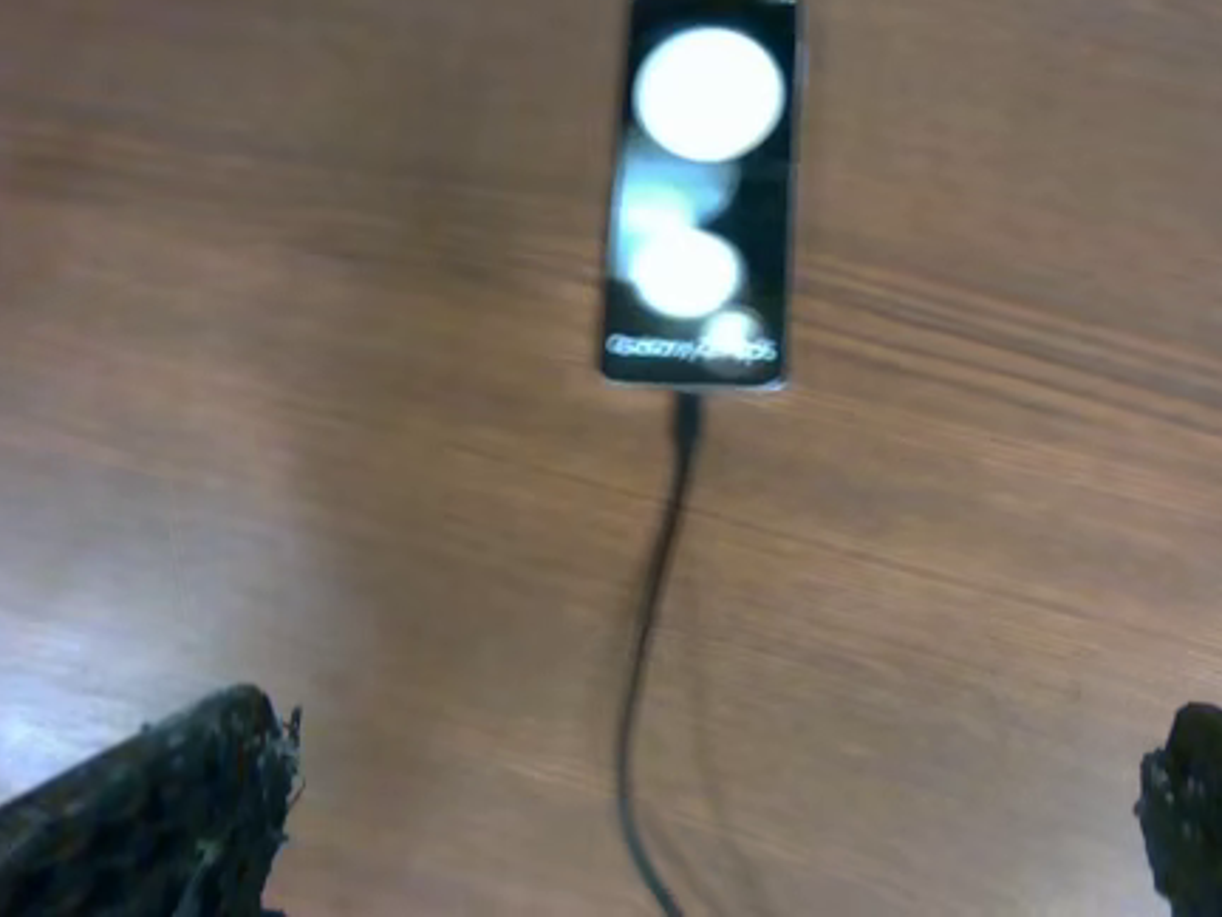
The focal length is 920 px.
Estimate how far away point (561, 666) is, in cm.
32.5
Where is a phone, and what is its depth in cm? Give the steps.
Pixel: (708, 134)
Opposite edges: (613, 182), (794, 191)
Size in the image = sqrt((794 - 613)^2 + (191 - 182)^2) = 181 px
True size: about 7.0 cm
Distance = focal length * true size / size in the image = 920 * 7.0 / 181 = 35.6 cm
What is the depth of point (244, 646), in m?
0.335
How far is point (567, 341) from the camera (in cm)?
35.1
